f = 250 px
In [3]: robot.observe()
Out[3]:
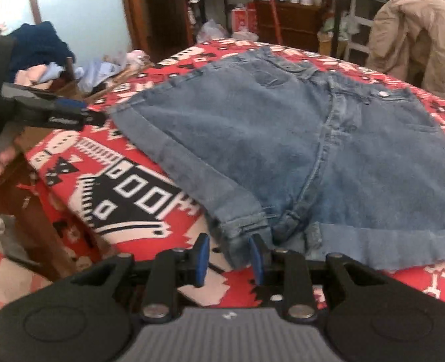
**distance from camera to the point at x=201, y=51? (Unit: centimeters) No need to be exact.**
approximately 52 centimetres

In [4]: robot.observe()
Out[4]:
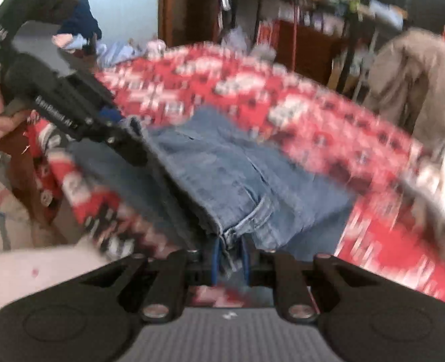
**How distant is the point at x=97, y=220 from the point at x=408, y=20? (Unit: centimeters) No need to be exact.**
approximately 175 centimetres

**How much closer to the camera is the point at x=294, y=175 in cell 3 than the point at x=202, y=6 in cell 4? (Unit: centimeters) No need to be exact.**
200 centimetres

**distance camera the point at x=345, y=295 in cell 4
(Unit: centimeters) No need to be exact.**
approximately 5 centimetres

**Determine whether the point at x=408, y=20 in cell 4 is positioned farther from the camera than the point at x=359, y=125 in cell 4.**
yes

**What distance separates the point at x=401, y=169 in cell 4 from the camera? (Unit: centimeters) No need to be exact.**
approximately 35 centimetres

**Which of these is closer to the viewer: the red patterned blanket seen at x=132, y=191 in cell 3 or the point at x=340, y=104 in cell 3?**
the red patterned blanket seen at x=132, y=191 in cell 3

